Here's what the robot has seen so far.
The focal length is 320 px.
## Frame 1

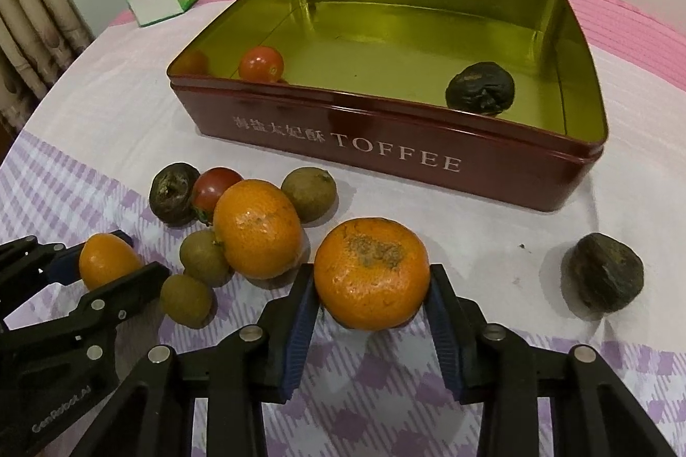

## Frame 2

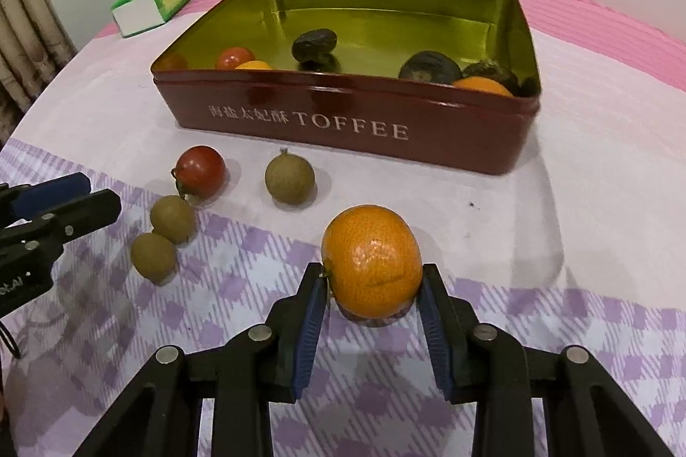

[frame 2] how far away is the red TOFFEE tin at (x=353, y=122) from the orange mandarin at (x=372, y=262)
The distance is about 78 mm.
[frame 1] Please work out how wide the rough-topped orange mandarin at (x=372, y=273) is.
About 40 mm across.
